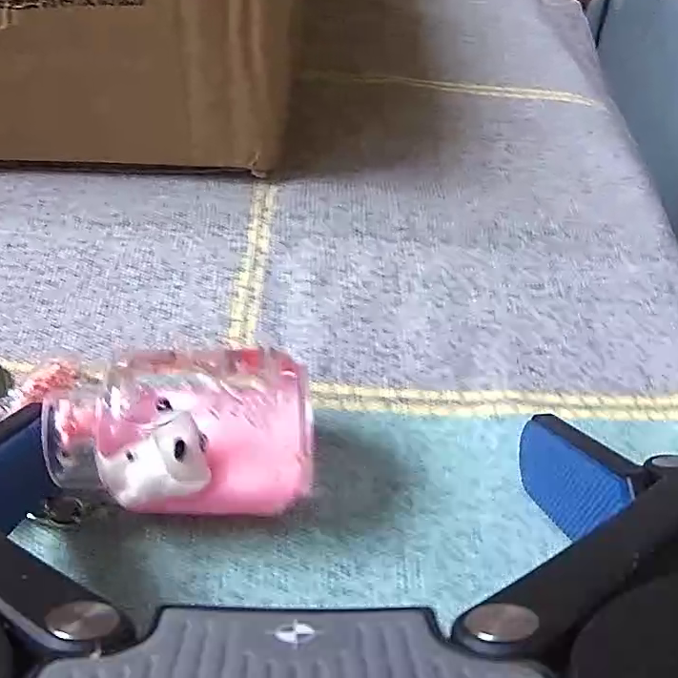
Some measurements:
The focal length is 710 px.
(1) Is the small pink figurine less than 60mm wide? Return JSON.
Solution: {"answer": true}
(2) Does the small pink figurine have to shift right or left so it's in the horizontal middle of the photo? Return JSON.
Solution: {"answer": "right"}
